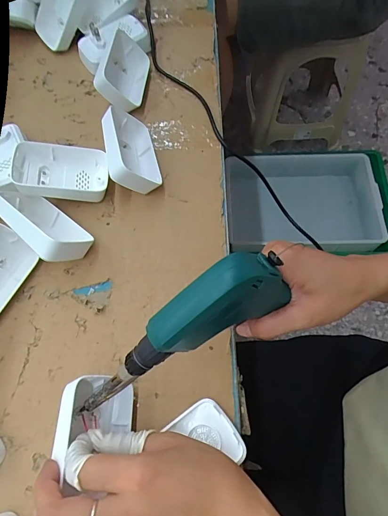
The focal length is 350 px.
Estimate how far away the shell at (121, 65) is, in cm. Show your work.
Edges: (138, 44), (111, 104)
Physical size ≈ 8.2 cm
Apparent size = √((138 - 111)² + (104 - 44)²) = 66 px
Depth = focal length × physical size / apparent size = 350 × 8.2 / 66 = 43.5 cm
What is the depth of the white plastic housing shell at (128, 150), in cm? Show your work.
Edges: (117, 108), (140, 193)
Physical size ≈ 9.8 cm
Apparent size = √((140 - 117)² + (193 - 108)²) = 88 px
Depth = focal length × physical size / apparent size = 350 × 9.8 / 88 = 39.0 cm
